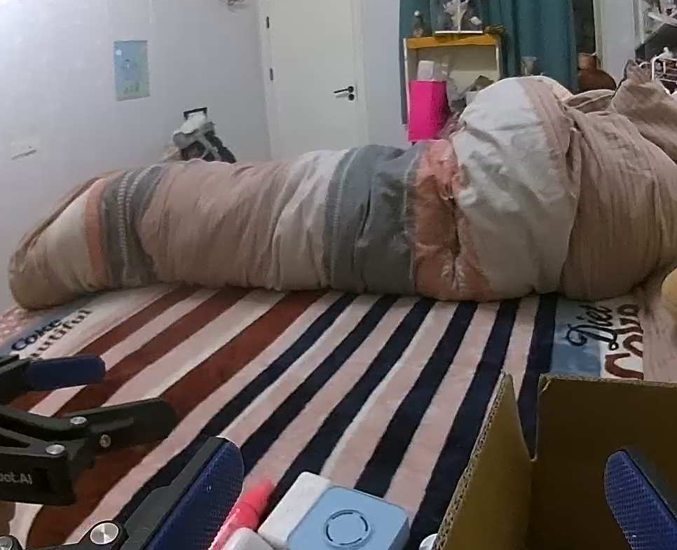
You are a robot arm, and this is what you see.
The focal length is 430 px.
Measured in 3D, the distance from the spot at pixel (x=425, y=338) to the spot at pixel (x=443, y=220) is 19 cm.
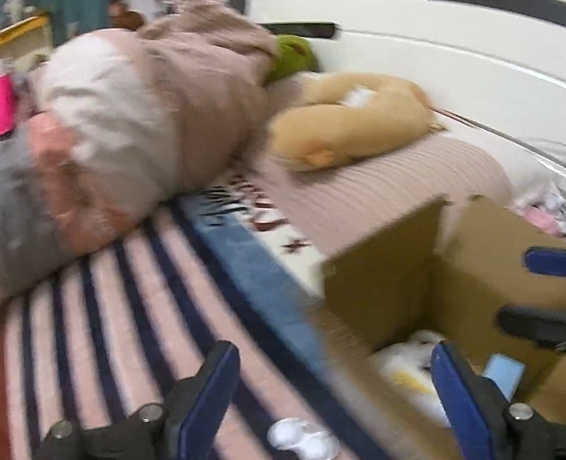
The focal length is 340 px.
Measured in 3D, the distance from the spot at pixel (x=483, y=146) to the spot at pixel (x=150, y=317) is 56 cm.
